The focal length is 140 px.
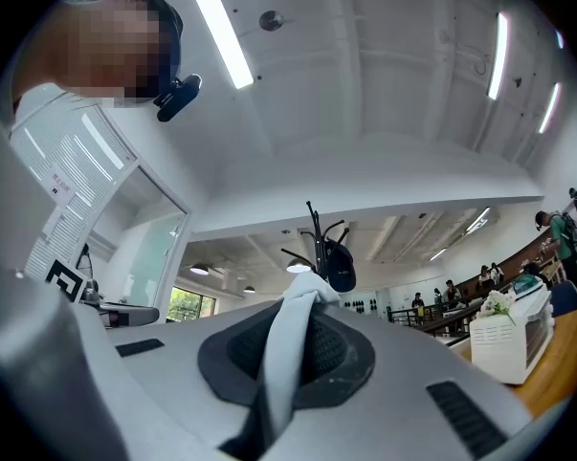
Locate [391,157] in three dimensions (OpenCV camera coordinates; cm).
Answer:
(151.5, -107.8, 171.3)

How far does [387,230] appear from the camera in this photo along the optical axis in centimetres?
382.2

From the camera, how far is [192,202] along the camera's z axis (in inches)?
73.17

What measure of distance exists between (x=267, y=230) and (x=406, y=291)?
6.79 meters

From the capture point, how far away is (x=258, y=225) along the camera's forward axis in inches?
64.55

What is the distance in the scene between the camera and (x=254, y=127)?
195.1 cm

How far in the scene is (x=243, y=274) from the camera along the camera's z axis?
17.477 ft

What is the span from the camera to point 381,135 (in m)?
2.04

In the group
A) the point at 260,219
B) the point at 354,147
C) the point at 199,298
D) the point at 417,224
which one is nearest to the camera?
the point at 260,219

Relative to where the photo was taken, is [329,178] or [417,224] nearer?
[329,178]

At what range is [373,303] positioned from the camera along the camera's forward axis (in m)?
5.47

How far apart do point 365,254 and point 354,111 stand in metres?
5.15

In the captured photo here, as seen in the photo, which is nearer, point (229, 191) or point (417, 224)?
point (229, 191)

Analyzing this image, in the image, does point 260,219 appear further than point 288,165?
No

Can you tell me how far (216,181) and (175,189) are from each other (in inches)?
36.11

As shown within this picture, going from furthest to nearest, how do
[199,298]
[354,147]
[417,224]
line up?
[199,298] > [417,224] > [354,147]

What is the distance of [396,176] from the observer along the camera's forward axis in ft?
4.96

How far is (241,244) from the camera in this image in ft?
14.91

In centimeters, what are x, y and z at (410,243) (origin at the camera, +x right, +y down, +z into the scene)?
(441.0, 48.2, 431.3)

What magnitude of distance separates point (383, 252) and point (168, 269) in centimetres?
618.9

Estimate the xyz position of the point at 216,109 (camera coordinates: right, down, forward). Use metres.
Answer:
(-1.094, -1.820, 1.675)

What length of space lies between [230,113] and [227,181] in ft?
3.61

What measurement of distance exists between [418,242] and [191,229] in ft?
21.75
